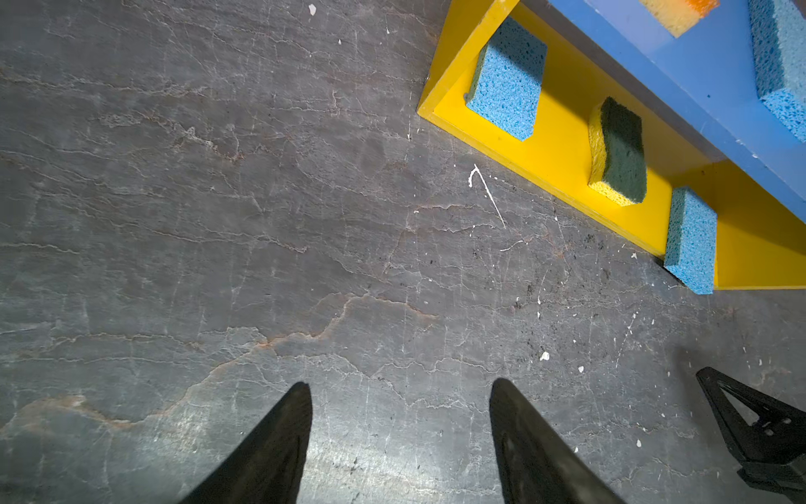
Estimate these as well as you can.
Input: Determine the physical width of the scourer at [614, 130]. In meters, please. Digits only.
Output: 0.064
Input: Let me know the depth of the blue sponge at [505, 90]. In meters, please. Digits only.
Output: 0.289
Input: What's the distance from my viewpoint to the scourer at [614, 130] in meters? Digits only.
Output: 0.333
